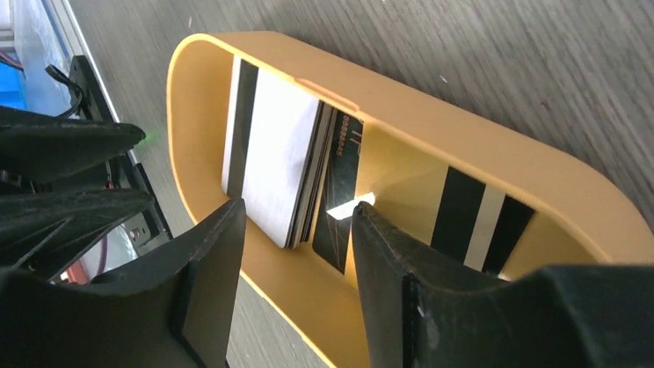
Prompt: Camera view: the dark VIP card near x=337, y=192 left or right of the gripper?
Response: right

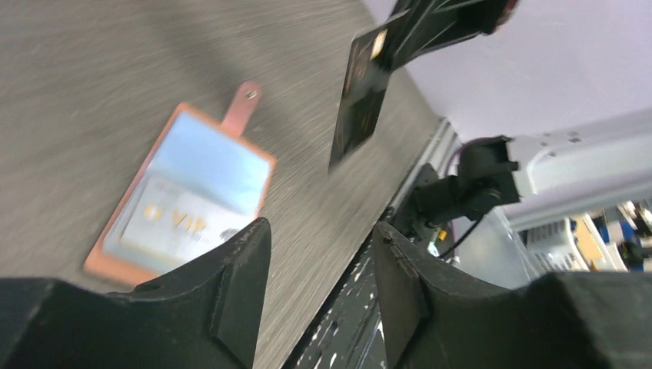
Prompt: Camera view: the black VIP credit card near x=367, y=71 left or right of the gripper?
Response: right

